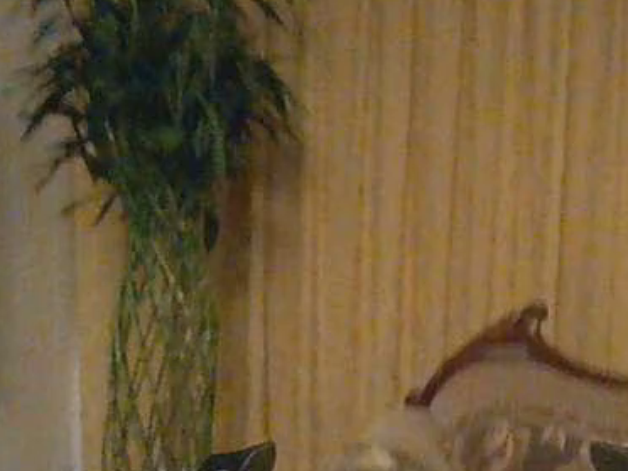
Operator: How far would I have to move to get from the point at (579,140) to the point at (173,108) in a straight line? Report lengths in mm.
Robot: 1286
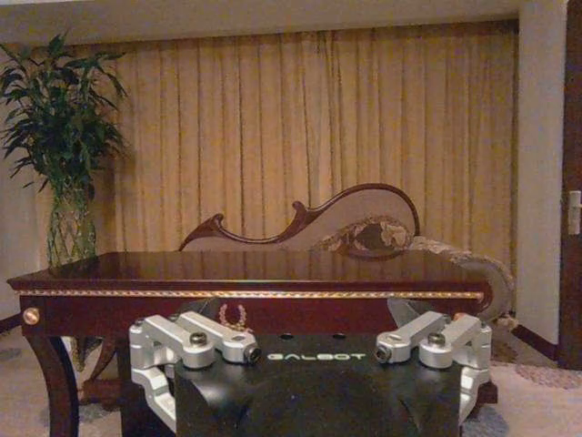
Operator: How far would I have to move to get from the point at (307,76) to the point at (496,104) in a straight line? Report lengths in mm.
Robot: 1527
